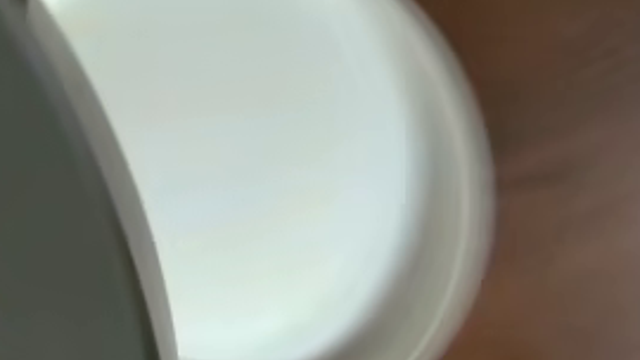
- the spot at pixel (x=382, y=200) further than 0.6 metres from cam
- No.
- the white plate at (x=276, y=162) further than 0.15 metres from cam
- Yes.
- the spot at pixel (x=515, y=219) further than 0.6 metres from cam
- No.
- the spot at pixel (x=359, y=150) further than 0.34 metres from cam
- No.
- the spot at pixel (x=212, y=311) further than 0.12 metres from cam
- Yes.
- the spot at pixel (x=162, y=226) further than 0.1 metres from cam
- Yes.
